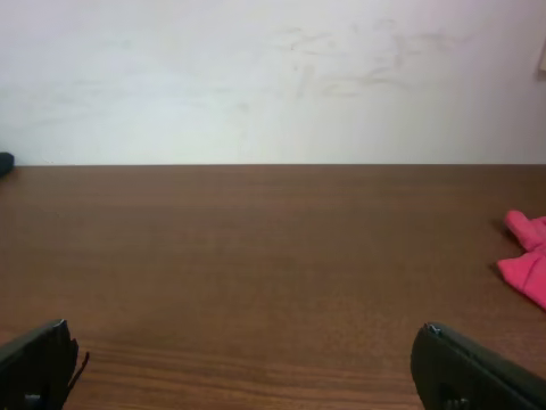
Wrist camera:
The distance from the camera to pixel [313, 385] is 27 cm.
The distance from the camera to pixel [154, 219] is 48 cm.
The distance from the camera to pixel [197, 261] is 40 cm.
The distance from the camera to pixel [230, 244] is 43 cm.
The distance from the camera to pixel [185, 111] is 60 cm.
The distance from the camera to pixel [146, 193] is 54 cm.
